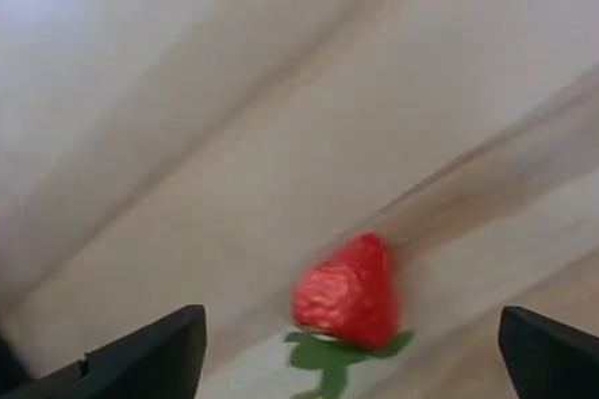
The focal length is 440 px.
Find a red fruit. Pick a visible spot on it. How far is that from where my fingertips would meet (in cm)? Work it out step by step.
Where the fingertips would meet: at (355, 324), depth ≈ 11.0 cm
Red fruit: at (345, 303), depth ≈ 12.9 cm
Ahead = object depth - fingertip depth = 12.9 - 11.0 = 1.9 cm
Right of the fingertips ≈ -0.1 cm
Down from the fingertips ≈ -0.3 cm
Straight-line distance = √(ahead² + right² + down²) = √(1.9² + (-0.1)² + (-0.3)²) = 1.9 cm
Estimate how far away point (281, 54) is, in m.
0.143
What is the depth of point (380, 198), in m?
0.145
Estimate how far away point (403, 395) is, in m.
0.157
